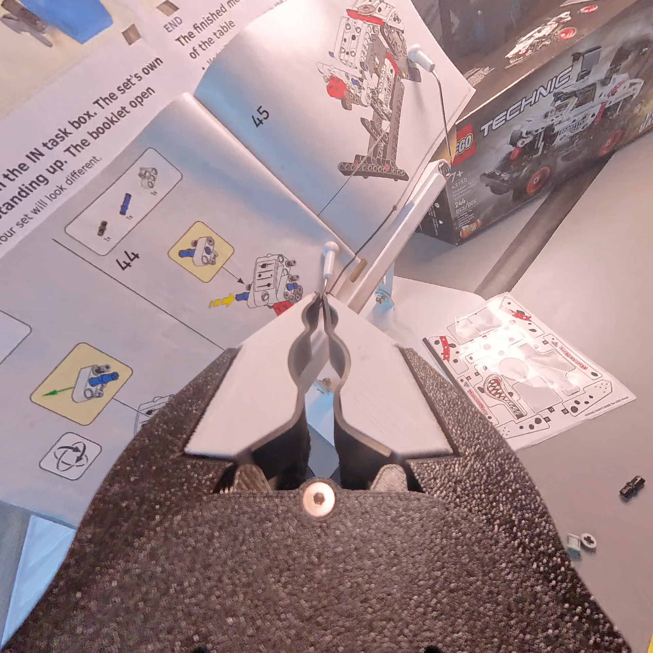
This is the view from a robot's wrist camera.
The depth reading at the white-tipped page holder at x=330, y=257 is 16.4 cm.
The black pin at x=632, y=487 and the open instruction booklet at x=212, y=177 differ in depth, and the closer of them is the open instruction booklet.
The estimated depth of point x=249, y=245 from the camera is 15.2 cm.
